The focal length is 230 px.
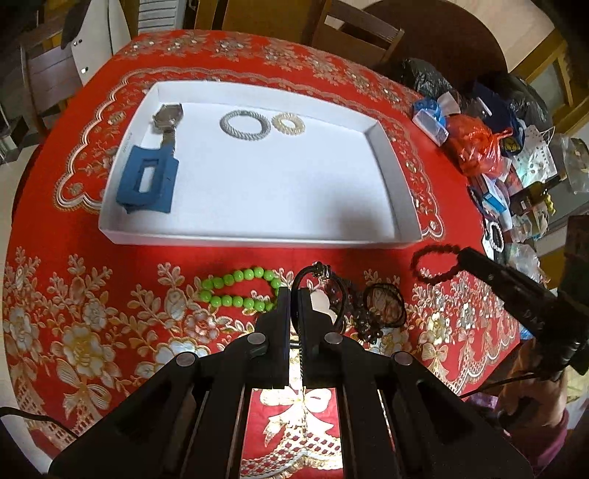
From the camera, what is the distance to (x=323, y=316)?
3.86 inches

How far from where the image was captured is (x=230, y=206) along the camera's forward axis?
0.212 meters

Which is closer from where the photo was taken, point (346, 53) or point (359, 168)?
point (359, 168)

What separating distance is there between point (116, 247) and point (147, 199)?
55 mm

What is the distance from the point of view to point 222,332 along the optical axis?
0.174 m

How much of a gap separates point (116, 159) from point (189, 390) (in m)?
0.204

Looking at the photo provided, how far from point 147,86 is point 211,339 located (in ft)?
1.167

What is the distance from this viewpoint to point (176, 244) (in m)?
0.181

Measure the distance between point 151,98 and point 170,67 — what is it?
0.448 feet

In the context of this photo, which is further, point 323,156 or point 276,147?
point 323,156

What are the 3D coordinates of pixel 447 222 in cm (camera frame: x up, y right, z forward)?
(3.4, 28.8, 34.7)

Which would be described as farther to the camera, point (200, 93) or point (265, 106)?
point (265, 106)

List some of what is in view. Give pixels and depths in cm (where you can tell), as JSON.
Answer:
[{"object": "thin black cord bracelet", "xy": [319, 269]}, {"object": "pale coil ring", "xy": [287, 124]}, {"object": "watch", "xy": [168, 116], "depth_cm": 20.0}, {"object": "tray", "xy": [258, 240]}, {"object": "silver bracelet", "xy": [245, 124]}, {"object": "green bead bracelet", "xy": [239, 291]}]

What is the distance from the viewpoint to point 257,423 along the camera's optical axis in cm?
15.2

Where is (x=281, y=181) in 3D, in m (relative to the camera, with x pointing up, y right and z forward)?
(0.065, -0.011, 0.242)

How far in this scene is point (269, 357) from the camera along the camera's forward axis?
7.3 cm

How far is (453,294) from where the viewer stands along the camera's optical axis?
29.1 cm

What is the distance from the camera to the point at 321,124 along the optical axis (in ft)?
0.996
